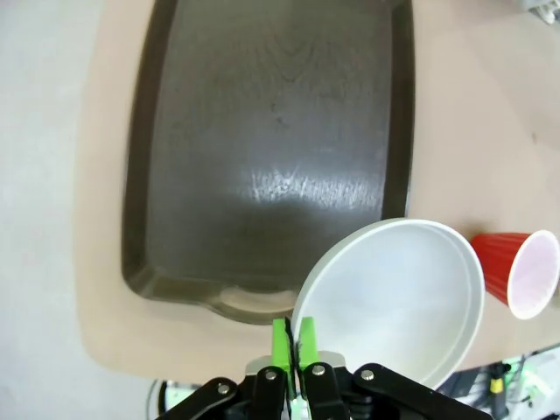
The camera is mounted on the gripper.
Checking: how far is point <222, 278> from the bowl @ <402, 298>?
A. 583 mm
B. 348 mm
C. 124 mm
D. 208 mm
D
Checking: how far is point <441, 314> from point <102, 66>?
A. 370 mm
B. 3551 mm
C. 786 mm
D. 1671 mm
A
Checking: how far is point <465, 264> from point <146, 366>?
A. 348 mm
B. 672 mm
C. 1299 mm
A
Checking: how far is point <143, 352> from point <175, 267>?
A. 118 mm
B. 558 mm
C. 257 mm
A
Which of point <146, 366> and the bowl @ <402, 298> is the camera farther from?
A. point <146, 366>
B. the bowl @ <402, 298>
A
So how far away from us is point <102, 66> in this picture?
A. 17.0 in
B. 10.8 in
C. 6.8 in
B
